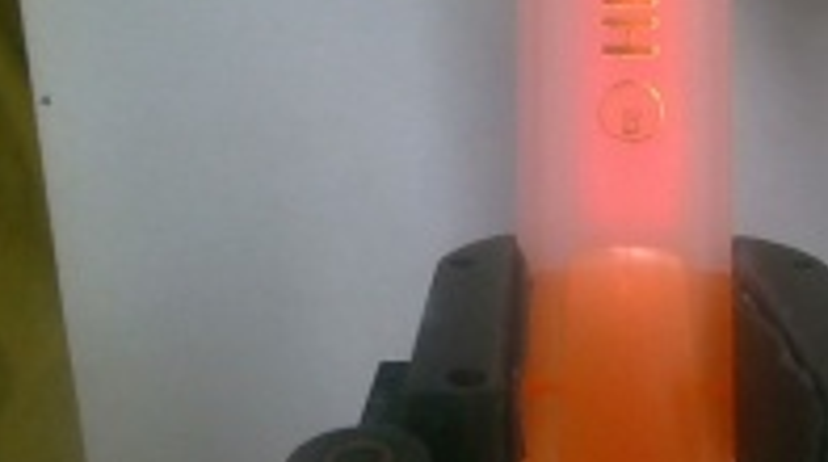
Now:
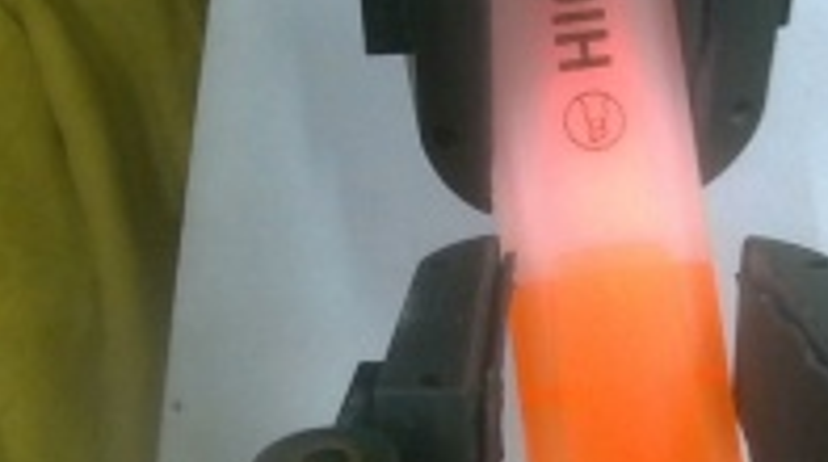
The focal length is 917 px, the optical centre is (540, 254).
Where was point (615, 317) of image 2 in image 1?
moved
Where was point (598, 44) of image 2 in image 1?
moved
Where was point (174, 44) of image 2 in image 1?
out of view
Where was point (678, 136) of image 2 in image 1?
moved
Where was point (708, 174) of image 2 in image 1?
moved
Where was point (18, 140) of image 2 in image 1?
out of view
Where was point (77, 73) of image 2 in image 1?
out of view
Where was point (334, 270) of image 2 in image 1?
out of view
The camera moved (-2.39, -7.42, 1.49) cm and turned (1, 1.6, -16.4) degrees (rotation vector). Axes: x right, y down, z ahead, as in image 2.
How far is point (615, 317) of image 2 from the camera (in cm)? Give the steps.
Match in image 1: it moved, so can't triangulate
Estimated depth ~ 8.4 cm
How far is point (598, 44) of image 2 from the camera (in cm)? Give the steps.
Match in image 1: it moved, so can't triangulate
Estimated depth ~ 8.9 cm
